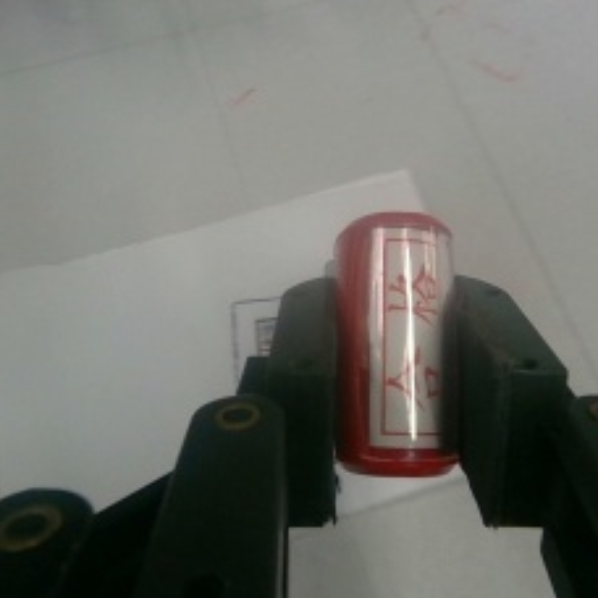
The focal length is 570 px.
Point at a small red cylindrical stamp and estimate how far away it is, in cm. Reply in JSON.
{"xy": [397, 441], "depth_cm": 9.0}
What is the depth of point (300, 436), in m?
0.08
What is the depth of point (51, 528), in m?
0.06
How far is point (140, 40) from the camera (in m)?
0.23
